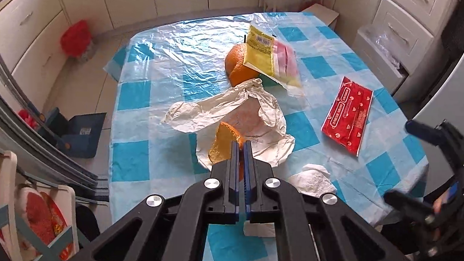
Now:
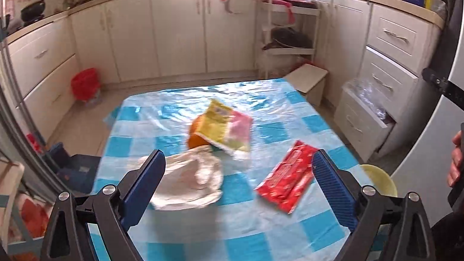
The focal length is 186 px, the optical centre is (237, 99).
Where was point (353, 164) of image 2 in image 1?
[396, 107]
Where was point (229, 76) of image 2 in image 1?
[232, 13]
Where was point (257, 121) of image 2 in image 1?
[299, 53]
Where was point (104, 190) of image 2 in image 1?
on the gripper
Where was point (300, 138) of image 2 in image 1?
[346, 75]
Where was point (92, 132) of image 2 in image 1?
[89, 88]
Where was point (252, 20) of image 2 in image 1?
out of view
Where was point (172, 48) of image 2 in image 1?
out of view
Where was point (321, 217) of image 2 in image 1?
[381, 160]
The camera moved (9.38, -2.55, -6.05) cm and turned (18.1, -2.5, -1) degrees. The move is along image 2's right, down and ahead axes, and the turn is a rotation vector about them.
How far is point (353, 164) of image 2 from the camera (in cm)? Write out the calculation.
In image 1: (396, 107)
Lens distortion: too large to triangulate
Depth by eye ≈ 29.1 cm
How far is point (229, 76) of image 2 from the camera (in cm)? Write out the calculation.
In image 1: (232, 13)
Lens distortion: too large to triangulate
Depth by eye ≈ 143.9 cm
